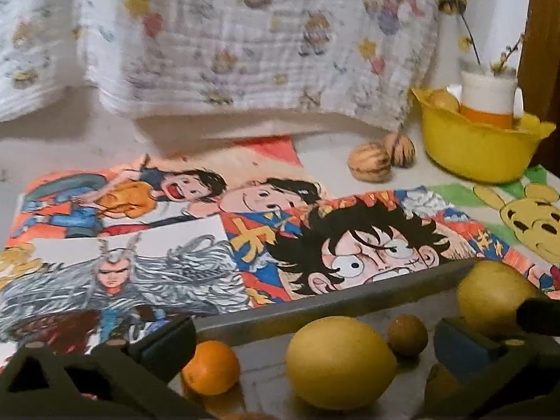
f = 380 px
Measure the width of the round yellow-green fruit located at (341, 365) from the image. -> 58 millimeters
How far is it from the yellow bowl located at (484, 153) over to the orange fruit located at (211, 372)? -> 423 millimeters
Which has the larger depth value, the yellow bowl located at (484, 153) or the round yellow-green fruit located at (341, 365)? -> the yellow bowl
